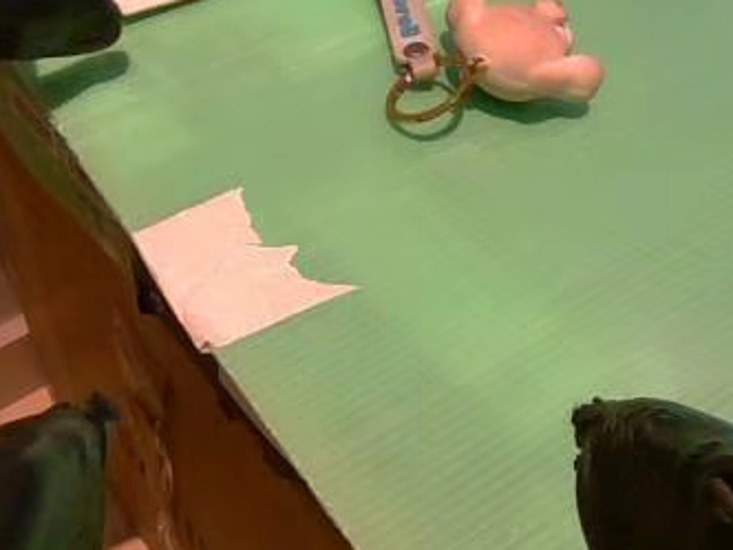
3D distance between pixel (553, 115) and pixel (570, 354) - 89 millimeters
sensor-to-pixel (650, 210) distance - 271 millimeters
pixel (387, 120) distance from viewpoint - 284 millimeters
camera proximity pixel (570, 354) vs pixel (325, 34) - pixel (570, 354)
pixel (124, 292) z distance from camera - 309 millimeters
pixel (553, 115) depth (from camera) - 291 millimeters
